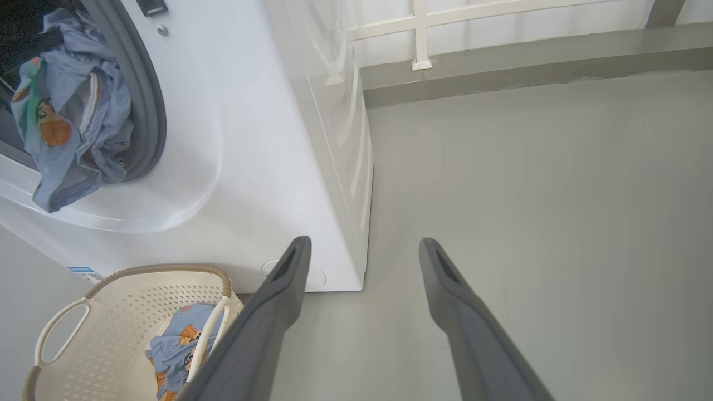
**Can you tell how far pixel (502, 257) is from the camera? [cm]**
Depth: 47.1 cm.

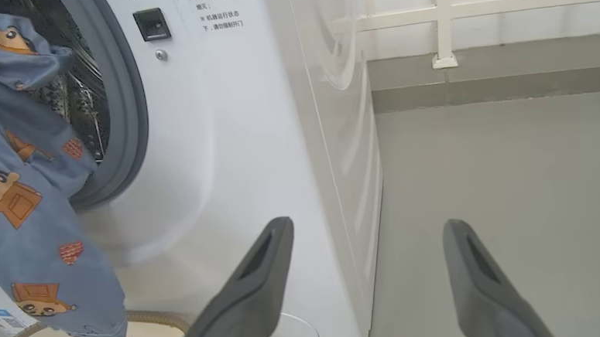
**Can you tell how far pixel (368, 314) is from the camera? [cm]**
Depth: 50.4 cm.

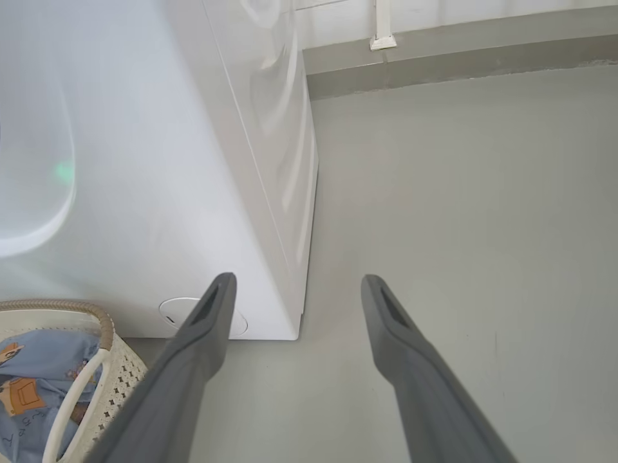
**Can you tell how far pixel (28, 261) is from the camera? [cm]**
Depth: 29.9 cm.

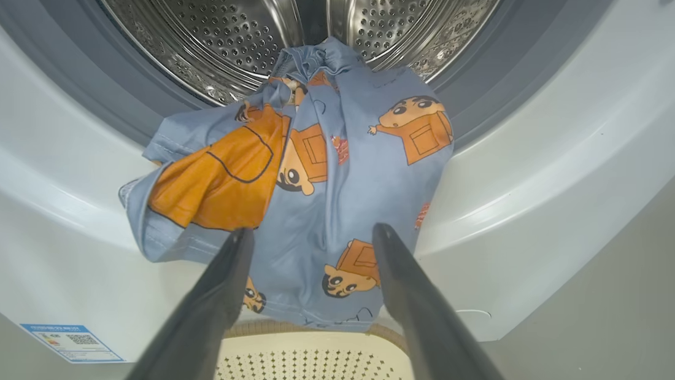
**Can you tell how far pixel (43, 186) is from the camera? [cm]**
Depth: 18.2 cm.

